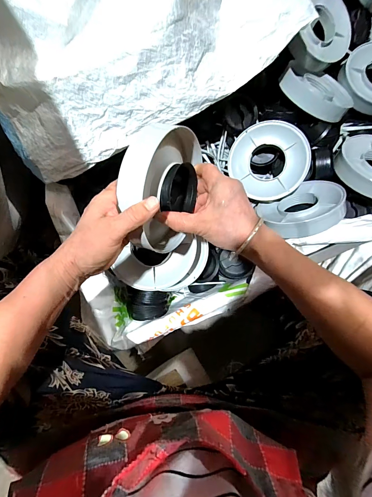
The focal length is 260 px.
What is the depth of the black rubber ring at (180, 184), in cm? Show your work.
Edges: (179, 163), (179, 212)
Actual span ≈ 6.2 cm
Apparent span = 212 − 163 = 49 px
Depth = focal length × actual span / apparent span = 260 × 6.2 / 49 = 32.9 cm
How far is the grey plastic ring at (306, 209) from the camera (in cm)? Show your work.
Edges: (269, 227), (345, 190)
Actual span ≈ 16.4 cm
Apparent span = √((345 − 269)² + (227 − 190)²) = 85 px
Depth = focal length × actual span / apparent span = 260 × 16.4 / 85 = 50.2 cm
